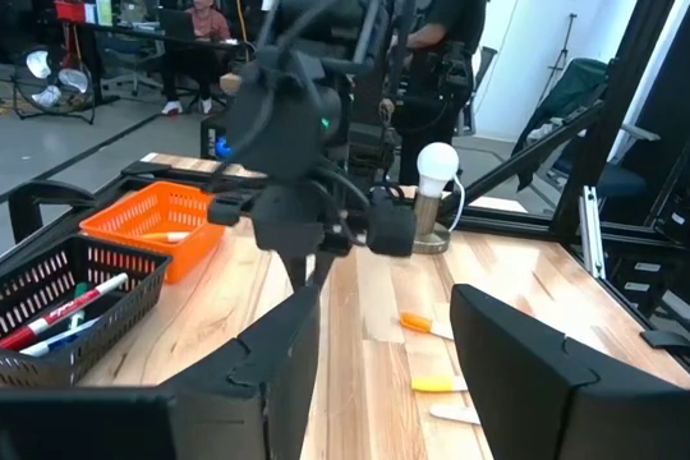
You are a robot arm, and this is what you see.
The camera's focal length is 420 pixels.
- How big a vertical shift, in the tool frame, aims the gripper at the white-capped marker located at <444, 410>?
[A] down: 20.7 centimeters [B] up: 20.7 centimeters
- A
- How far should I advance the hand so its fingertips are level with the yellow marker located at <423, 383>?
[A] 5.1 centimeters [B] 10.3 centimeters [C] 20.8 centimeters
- C
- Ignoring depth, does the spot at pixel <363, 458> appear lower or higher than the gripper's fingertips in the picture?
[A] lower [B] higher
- A
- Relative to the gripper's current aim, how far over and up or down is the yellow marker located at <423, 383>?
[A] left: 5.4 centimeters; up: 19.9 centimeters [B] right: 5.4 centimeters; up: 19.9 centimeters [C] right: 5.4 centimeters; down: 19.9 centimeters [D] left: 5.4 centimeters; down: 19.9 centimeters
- C
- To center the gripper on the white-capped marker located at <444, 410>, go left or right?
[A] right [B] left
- A
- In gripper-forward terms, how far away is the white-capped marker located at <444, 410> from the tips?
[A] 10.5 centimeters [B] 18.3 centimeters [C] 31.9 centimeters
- B
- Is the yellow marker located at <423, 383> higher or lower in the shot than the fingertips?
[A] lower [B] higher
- A
